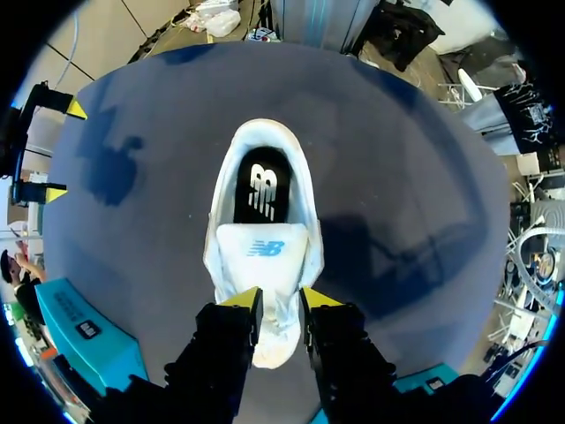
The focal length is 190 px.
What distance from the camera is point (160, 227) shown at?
0.787 ft

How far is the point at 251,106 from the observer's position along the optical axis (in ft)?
0.81

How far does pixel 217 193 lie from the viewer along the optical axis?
16.0 cm

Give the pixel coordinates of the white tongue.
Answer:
[263, 252]

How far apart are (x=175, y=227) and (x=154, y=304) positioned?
0.479ft

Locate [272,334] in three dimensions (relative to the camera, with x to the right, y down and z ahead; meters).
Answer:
(-0.008, 0.106, 0.144)

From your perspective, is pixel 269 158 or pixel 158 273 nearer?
pixel 269 158

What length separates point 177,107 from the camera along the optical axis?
24.5 cm

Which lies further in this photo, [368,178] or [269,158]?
[368,178]

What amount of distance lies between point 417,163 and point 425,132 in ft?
0.27

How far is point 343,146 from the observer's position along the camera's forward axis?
9.67 inches

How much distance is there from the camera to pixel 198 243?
24.0 cm

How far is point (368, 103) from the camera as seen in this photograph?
0.25 meters

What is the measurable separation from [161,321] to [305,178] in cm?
32.2

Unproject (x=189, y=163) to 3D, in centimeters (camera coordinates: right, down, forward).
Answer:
(-13.4, -7.7, 24.3)

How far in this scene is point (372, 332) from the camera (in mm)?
238

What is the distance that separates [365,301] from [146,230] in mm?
358

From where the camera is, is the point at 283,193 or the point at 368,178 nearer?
the point at 283,193

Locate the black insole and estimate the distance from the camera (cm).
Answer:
[262, 189], 20.1 cm
